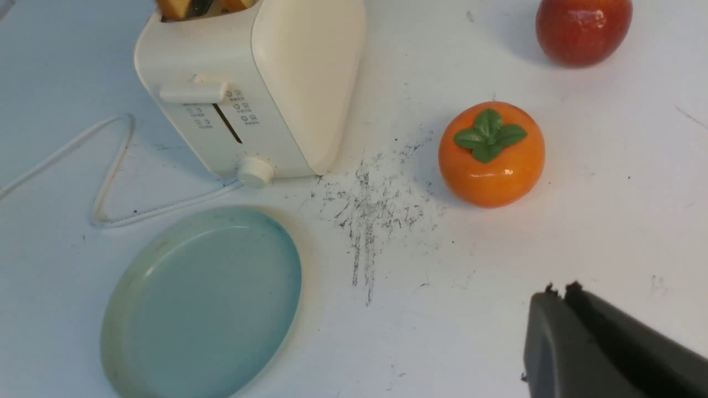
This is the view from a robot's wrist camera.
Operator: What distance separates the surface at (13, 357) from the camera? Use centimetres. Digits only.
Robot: 48.1
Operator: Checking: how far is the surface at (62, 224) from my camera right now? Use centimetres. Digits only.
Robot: 56.8
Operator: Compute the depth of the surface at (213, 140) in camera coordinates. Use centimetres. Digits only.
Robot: 44.1
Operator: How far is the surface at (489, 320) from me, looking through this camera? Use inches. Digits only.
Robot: 14.5
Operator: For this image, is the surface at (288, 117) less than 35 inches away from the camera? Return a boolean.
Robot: true
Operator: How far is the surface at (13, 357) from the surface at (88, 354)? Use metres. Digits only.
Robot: 0.091
